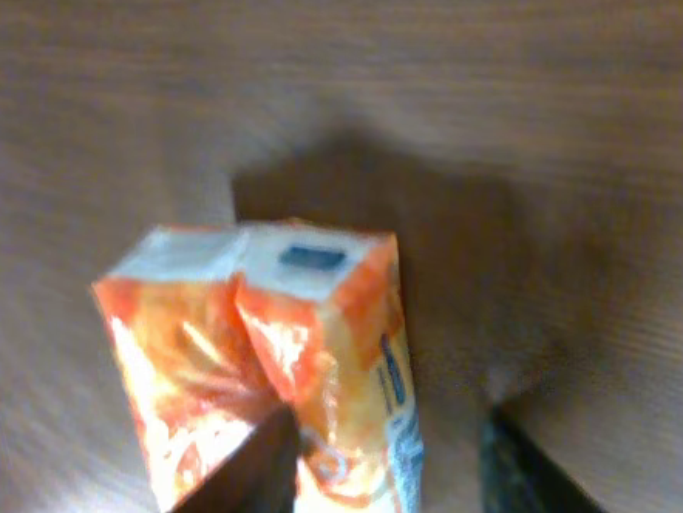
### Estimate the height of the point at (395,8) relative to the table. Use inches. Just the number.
0.0

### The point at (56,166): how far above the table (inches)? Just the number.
0.0

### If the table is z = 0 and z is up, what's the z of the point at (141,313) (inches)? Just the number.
1.1

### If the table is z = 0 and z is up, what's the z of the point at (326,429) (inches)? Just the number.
1.0

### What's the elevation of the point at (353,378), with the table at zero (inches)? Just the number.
0.8

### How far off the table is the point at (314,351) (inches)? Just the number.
1.0

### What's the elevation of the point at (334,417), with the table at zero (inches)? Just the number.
0.9

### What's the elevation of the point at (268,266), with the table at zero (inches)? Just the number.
0.7

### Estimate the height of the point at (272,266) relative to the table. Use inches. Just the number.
0.7

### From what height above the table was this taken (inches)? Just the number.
2.8

